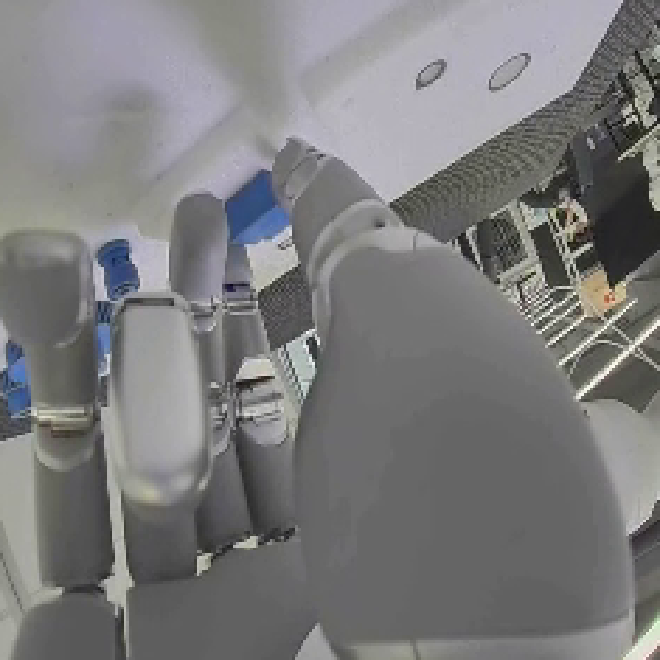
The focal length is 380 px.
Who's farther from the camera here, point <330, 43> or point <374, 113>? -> point <374, 113>
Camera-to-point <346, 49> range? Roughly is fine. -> ~4 in
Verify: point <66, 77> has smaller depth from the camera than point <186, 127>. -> yes
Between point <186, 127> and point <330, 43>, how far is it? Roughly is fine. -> ~2 in
